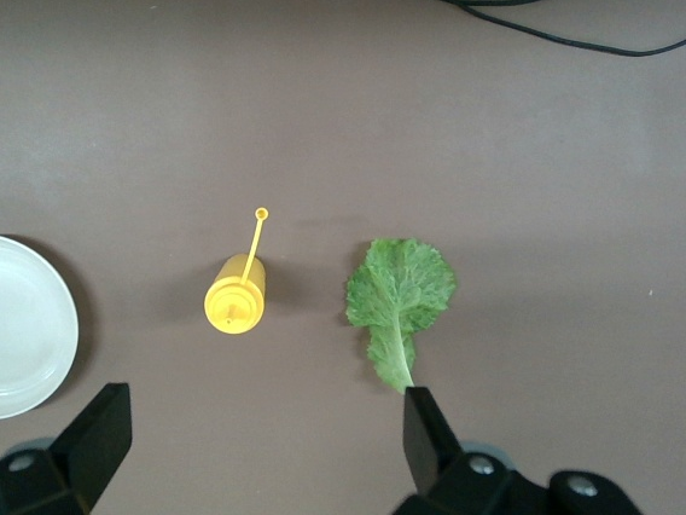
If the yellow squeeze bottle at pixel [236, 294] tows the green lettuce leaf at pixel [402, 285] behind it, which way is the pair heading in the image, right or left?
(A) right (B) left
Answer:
(B)
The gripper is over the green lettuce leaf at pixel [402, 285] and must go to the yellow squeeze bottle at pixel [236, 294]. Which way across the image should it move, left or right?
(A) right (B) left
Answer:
(B)
